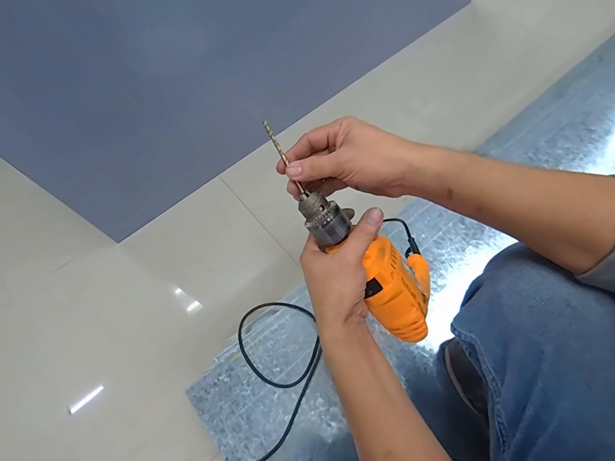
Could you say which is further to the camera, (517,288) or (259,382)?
(259,382)

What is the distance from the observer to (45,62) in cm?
57.1

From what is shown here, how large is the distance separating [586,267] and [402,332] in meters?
0.193

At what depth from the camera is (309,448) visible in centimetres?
59.0

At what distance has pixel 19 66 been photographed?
21.45 inches

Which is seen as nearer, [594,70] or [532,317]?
[532,317]

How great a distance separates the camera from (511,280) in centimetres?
30.9

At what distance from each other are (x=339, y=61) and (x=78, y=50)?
72.3 cm

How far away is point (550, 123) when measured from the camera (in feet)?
2.940

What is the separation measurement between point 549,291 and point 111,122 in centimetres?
74.5

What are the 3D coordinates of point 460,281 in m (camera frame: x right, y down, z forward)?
(0.336, 0.112, 0.706)

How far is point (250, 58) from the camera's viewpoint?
1.009 m

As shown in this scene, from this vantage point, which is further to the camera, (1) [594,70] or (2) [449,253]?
(1) [594,70]

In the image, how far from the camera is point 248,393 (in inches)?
25.01

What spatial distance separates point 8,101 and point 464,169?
69.0 cm

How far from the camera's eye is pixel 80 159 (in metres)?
0.589

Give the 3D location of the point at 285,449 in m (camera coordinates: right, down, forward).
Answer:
(-0.040, 0.400, 0.588)

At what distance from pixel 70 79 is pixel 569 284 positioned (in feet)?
2.647

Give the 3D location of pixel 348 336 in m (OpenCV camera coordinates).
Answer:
(0.040, 0.103, 0.315)

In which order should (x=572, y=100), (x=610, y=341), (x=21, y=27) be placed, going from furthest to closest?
(x=572, y=100) → (x=21, y=27) → (x=610, y=341)

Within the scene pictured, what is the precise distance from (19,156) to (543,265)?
2.498 feet

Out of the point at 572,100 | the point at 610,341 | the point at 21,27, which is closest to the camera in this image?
the point at 610,341

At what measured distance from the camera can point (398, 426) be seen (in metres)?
0.294
